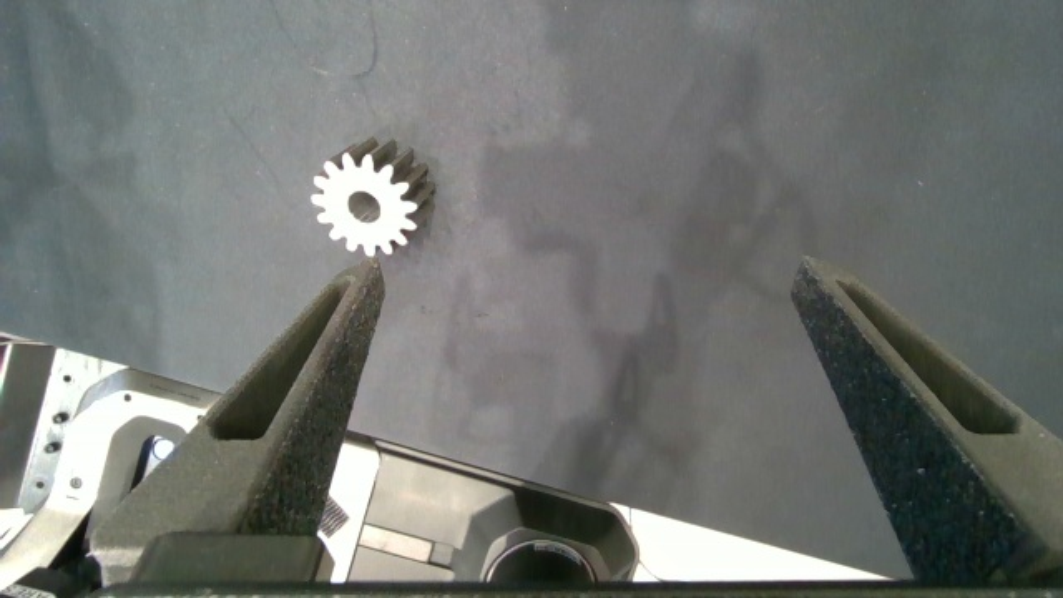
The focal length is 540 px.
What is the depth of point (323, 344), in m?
0.10
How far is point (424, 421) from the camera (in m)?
0.35
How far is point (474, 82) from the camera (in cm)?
24.2
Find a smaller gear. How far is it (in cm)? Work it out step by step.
Location: (374, 201)
Opposite edges: (346, 150), (403, 245)
Size in the image = √((403 − 346)² + (245 − 150)²) = 111 px
Actual size ≈ 4.9 cm
Distance = focal length × actual size / size in the image = 540 × 4.9 / 111 = 23.8 cm
